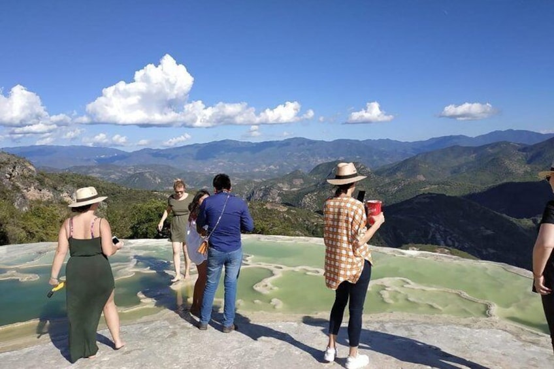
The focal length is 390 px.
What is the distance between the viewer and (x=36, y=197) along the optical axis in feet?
208

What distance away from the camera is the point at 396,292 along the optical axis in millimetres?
7430

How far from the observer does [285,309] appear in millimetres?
6500

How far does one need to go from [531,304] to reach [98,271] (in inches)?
277

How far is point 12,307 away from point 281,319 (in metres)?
4.59

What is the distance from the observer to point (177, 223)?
23.3 feet

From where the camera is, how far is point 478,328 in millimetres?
5516

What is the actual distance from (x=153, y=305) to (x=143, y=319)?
0.58 meters

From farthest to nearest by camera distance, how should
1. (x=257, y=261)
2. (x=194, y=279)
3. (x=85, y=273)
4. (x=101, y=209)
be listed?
1. (x=101, y=209)
2. (x=257, y=261)
3. (x=194, y=279)
4. (x=85, y=273)

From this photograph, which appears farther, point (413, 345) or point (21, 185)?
point (21, 185)

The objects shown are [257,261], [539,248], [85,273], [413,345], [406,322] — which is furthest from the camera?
[257,261]

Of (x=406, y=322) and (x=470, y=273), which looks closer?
(x=406, y=322)

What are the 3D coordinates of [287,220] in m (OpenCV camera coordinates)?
(2.19, 7.31, 78.75)

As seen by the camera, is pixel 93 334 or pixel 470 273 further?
pixel 470 273

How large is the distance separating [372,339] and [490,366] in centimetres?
132

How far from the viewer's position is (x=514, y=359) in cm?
426

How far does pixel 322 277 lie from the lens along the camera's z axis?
845 cm

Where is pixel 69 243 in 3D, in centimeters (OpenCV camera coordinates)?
(-215, 62, 402)

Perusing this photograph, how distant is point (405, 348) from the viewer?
459 centimetres

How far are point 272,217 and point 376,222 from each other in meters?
69.6

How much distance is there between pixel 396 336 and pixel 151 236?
18.6 m

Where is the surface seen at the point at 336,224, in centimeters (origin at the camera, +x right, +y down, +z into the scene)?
(59, 40, 384)

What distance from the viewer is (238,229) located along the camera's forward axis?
4871mm
